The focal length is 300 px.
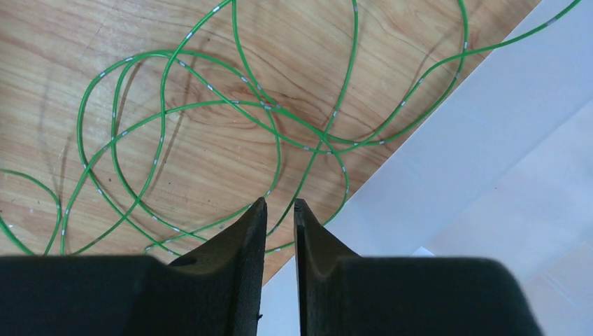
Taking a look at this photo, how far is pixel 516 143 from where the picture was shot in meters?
0.110

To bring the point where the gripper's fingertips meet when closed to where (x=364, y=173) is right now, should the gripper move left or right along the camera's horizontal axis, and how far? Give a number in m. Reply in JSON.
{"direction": "right", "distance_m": 0.046}

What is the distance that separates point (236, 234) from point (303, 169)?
0.242 feet

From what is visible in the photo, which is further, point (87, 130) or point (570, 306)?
point (570, 306)

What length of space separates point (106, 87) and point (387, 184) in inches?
5.51

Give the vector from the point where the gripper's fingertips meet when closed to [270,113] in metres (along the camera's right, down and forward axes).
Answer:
(-0.005, -0.045, -0.003)

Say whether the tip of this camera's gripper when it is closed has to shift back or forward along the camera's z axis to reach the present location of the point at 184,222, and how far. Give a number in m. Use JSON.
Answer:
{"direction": "forward", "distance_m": 0.020}

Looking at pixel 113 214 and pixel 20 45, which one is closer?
pixel 20 45

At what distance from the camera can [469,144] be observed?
4.97 inches

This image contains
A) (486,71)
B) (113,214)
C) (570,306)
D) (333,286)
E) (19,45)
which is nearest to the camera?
(333,286)

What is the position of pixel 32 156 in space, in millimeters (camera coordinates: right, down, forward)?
(-124, -5, 142)

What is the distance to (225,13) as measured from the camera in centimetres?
12.4

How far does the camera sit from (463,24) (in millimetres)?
137

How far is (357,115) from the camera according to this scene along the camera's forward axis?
152 mm

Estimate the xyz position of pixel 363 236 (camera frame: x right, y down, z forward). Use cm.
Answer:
(3.4, 3.5, 14.8)

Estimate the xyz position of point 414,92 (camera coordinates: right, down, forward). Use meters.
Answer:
(0.060, -0.037, 0.150)

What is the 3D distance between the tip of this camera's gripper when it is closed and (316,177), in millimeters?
28

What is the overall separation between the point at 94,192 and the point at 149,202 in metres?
0.027

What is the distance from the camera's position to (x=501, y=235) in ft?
0.670

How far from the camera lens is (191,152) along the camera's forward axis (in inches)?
5.93

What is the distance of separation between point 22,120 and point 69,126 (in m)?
0.019

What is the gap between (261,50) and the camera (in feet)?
0.434

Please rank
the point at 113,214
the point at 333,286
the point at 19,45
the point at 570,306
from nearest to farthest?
the point at 333,286 < the point at 19,45 < the point at 113,214 < the point at 570,306

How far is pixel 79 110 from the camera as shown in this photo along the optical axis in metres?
0.134

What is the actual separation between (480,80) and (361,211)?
8.5 centimetres

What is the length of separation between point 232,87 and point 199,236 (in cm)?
9.0

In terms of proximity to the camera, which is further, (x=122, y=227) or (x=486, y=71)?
(x=122, y=227)
